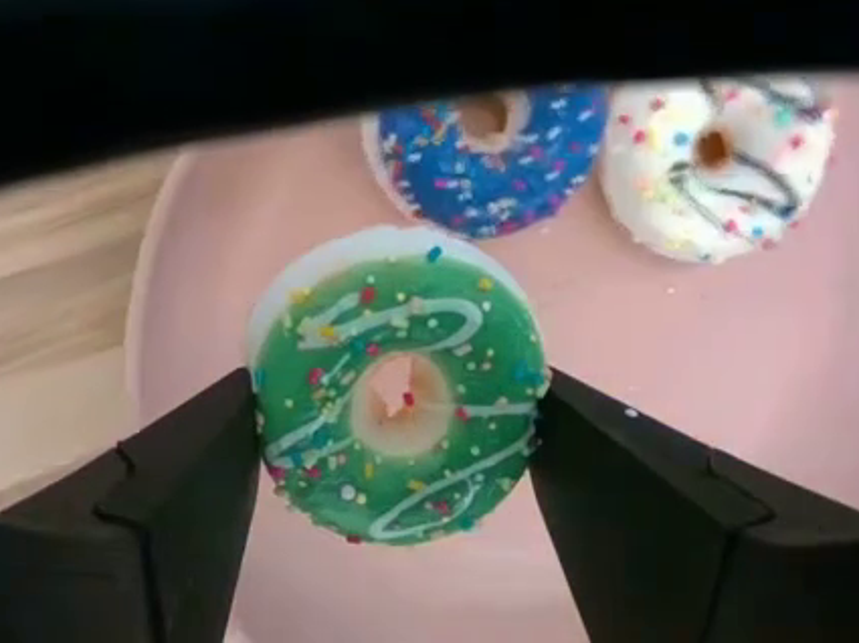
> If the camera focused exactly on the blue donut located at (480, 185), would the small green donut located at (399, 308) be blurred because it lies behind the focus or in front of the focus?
In front of the focus.
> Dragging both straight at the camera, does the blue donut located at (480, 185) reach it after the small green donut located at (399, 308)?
Yes.
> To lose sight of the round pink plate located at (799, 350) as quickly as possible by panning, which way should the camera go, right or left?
Left.
